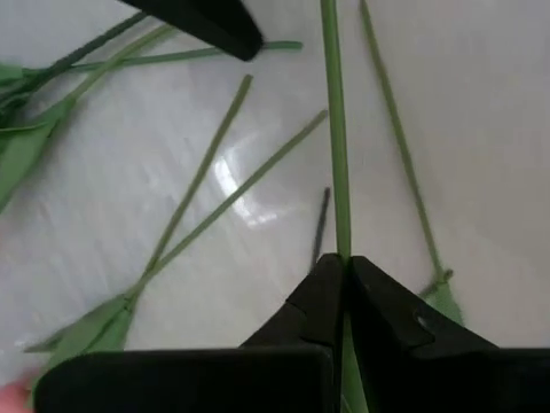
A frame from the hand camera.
Please estimate how far the spot at (386, 130) lies from the spot at (520, 241). Give it in millimetres. No need to be exact. 121 mm
I want to know how far the spot at (462, 207) is from the camera. Give it in millimetres. No need to be exact. 240 mm
Compute the depth of the spot at (386, 130) in camera coordinates. Give it in millimetres. No need to be exact. 238 mm
what is distance of the spot at (253, 176) to the camera
Give it in millimetres. No need to be exact. 254 mm
what is distance of the spot at (485, 230) to the camera
Give it in millimetres. No need to be exact. 241 mm
What's the distance from my viewpoint to the spot at (49, 211)? Give it in millimetres. No need to be exact. 277 mm
dist the spot at (462, 207) to the spot at (49, 211)? Give it in millimetres. No need to be exact. 288 mm
In this picture, how far from the camera is the spot at (520, 241)? Give it in millimetres. No need to be exact. 239 mm
